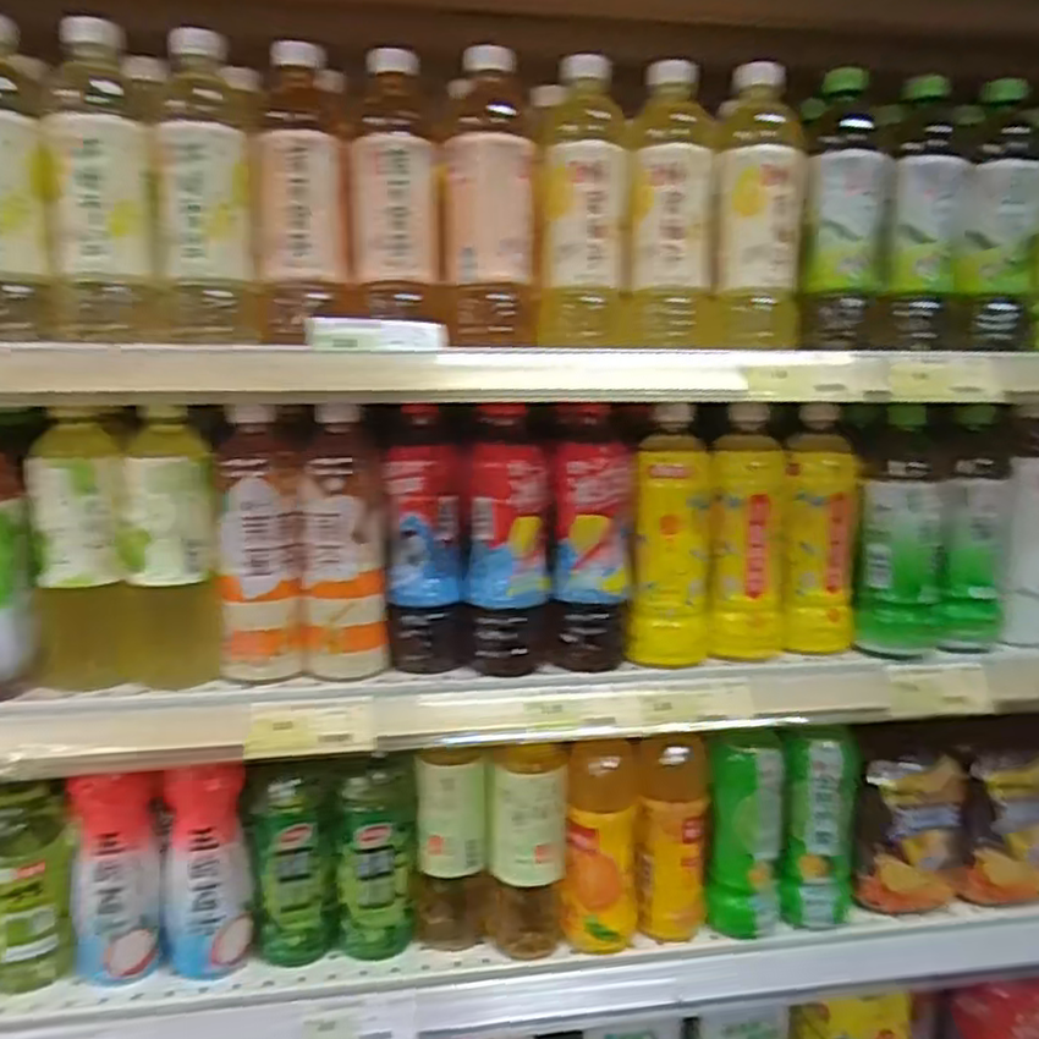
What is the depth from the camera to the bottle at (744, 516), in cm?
70.9
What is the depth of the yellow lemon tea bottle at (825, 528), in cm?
72.5
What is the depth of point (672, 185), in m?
0.618
